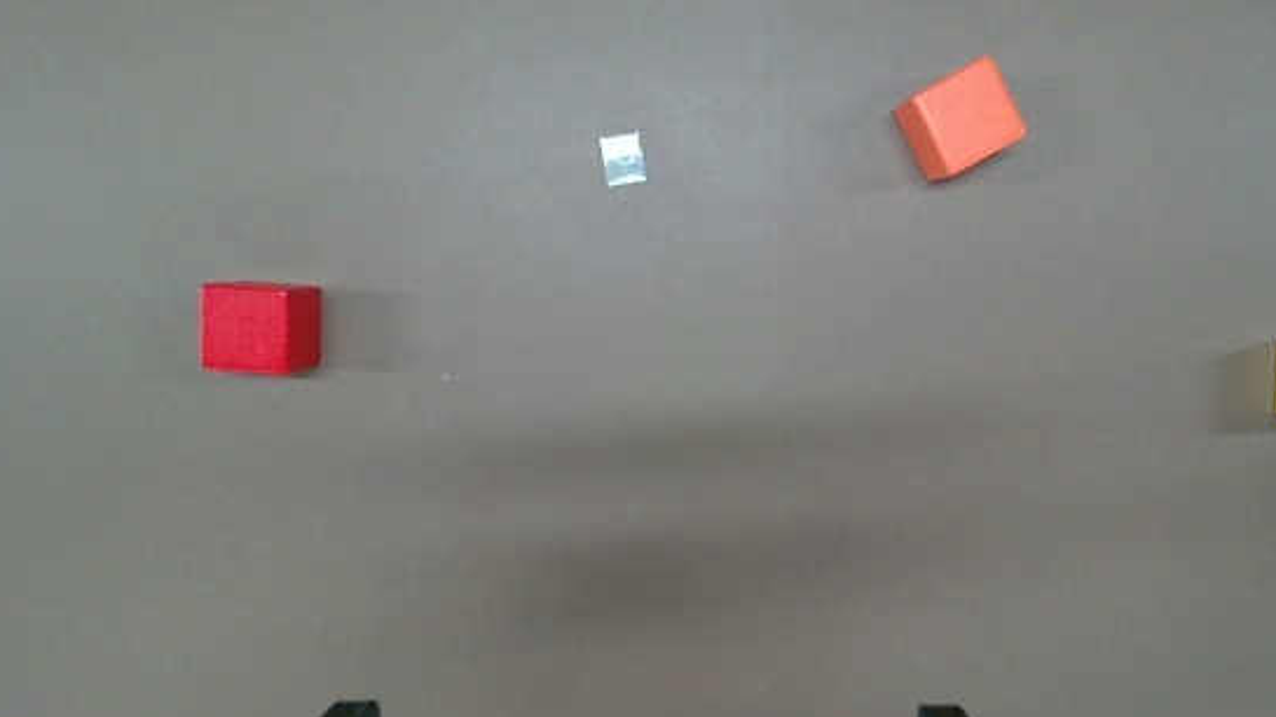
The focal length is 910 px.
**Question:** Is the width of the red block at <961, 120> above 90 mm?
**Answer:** No.

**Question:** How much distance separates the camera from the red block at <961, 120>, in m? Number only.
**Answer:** 0.50

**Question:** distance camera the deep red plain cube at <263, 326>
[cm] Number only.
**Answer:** 51

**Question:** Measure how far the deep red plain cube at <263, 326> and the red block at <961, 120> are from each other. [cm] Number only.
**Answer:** 41

